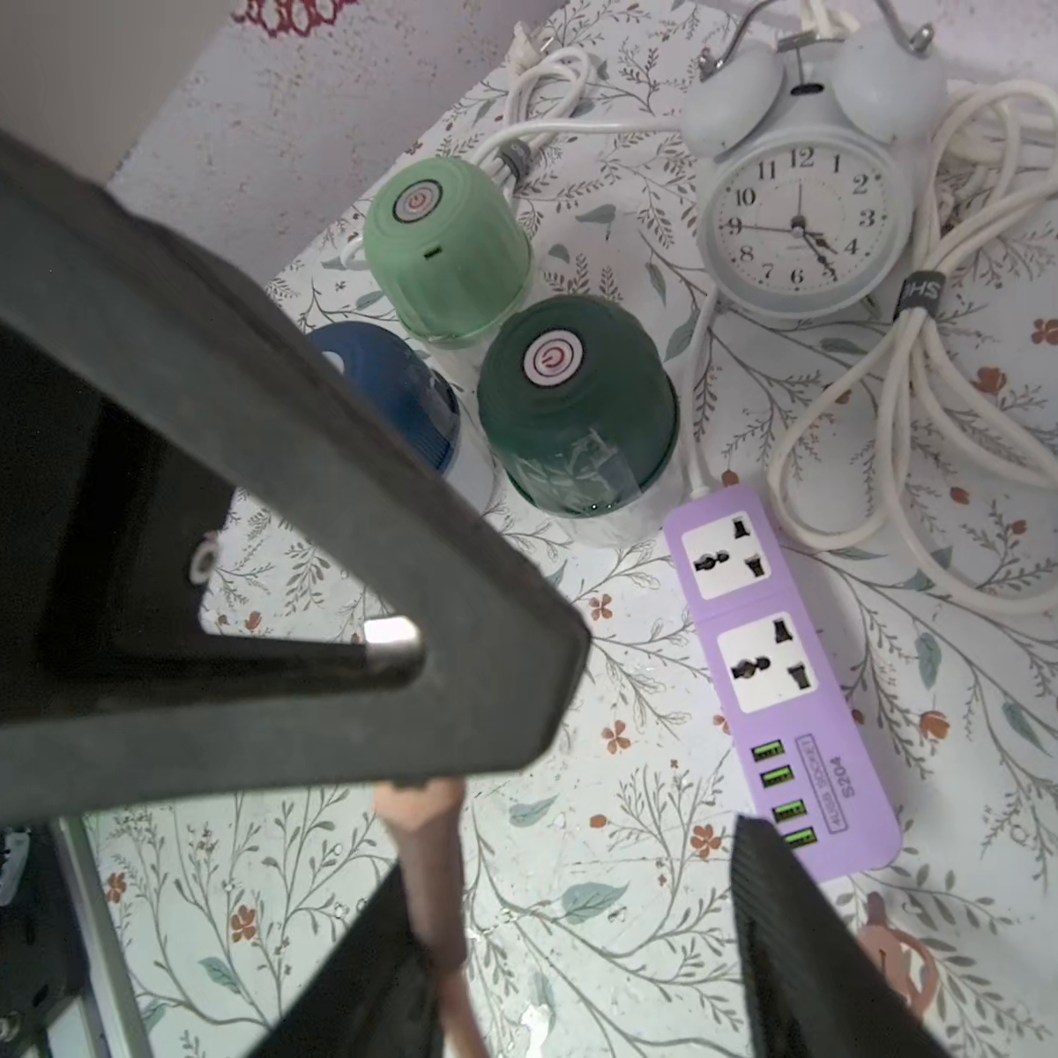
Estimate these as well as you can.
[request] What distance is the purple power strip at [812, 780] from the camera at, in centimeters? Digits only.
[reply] 23.6
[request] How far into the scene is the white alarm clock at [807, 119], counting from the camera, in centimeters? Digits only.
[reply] 25.8
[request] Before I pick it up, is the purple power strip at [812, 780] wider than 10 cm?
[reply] no
